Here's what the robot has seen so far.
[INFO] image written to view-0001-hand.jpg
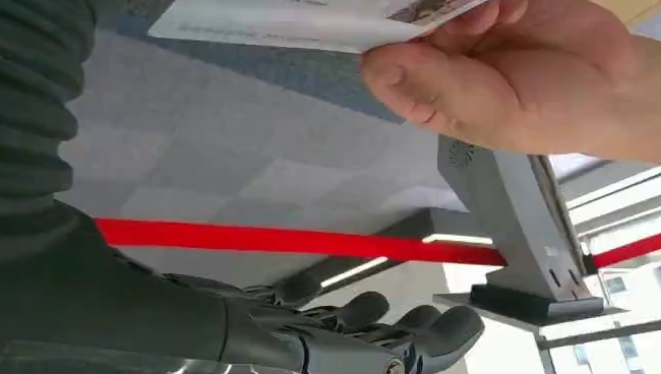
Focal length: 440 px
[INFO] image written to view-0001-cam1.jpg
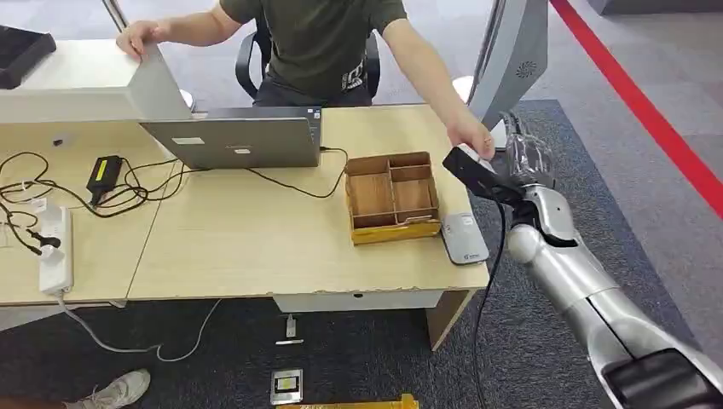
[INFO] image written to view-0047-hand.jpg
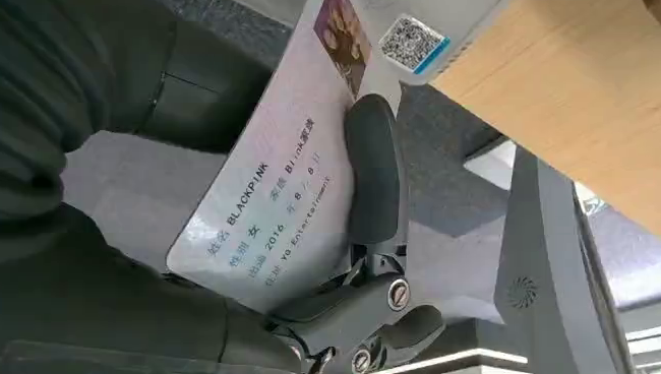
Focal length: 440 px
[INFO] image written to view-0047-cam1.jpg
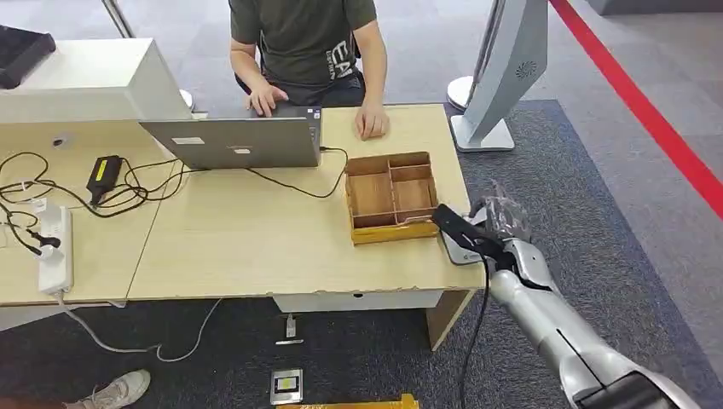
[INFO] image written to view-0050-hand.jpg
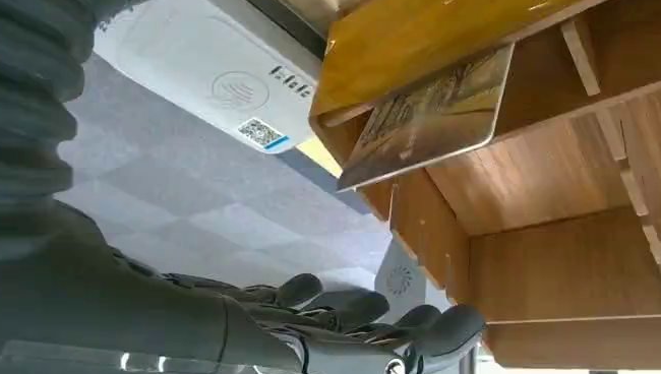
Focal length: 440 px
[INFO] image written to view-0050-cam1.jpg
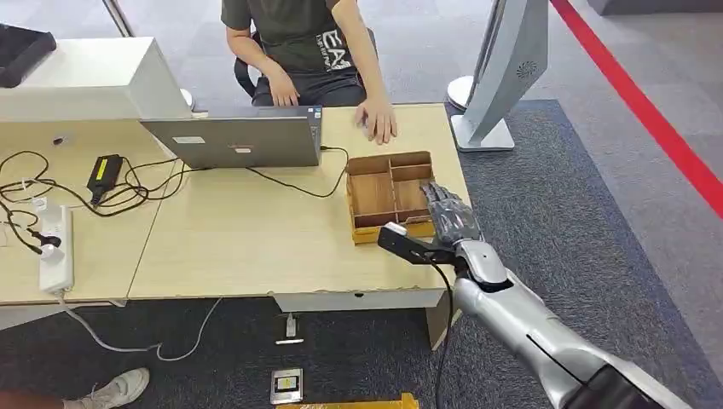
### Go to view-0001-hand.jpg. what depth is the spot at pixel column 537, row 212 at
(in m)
1.16

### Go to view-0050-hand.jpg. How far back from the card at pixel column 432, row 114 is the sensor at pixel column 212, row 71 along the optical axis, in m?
0.09

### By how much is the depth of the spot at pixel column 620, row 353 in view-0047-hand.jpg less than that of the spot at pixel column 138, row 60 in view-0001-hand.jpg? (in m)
0.25

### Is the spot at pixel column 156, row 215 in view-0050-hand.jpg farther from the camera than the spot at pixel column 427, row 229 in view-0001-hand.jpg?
no

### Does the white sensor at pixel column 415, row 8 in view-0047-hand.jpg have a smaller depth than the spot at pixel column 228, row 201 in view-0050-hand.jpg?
yes

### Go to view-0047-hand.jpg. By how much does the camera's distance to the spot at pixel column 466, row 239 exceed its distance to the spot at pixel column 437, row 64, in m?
1.79

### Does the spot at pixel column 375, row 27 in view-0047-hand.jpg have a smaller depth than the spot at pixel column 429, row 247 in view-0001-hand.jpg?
yes

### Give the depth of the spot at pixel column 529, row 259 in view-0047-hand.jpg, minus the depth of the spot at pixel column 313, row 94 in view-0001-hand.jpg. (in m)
-0.62

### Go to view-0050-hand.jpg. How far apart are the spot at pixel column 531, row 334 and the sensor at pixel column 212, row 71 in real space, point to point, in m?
0.21

